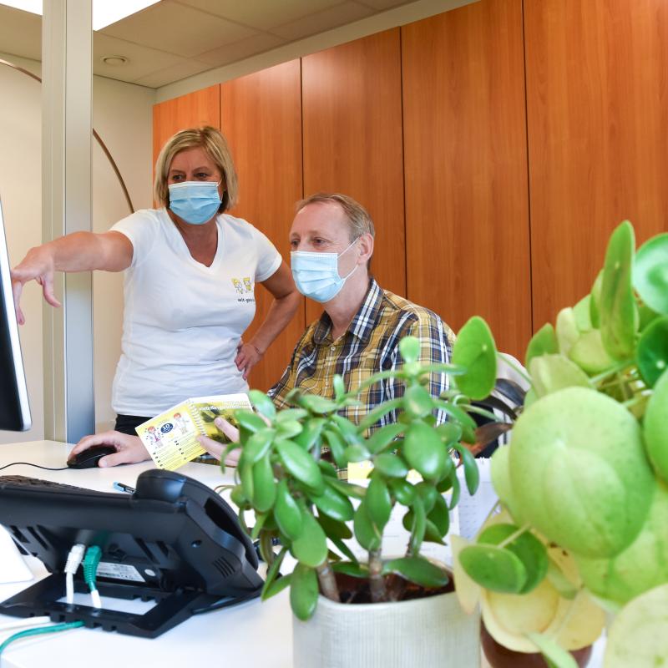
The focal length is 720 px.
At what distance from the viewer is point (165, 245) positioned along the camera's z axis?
218cm

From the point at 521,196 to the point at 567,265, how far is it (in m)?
0.35

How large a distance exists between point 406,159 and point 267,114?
0.99 meters

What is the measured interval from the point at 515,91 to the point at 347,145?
0.92 m

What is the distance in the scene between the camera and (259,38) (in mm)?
4414

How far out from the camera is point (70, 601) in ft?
2.59

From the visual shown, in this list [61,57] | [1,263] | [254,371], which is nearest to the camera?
[1,263]

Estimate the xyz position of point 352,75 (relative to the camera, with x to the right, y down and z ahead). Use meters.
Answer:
(0.09, -1.25, 3.47)

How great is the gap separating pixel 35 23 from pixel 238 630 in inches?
173

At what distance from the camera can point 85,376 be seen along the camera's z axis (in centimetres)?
219

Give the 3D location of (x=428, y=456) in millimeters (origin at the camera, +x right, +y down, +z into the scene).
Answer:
(48, 63, 367)

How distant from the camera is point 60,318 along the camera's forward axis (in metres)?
2.15

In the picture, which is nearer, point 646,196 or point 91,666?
point 91,666

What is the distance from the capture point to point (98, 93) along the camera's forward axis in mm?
5078

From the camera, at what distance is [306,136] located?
3.69 m

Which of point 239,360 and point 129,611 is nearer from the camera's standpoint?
point 129,611

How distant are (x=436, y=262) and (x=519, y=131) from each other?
635mm

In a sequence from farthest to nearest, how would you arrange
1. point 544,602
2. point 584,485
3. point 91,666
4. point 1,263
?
point 1,263, point 91,666, point 544,602, point 584,485

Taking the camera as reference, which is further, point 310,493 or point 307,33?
point 307,33

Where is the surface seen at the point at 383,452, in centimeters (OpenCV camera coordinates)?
(3, 7, 44)

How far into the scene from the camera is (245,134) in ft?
13.0

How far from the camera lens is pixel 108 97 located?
5.12 m

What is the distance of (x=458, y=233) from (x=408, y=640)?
8.93ft
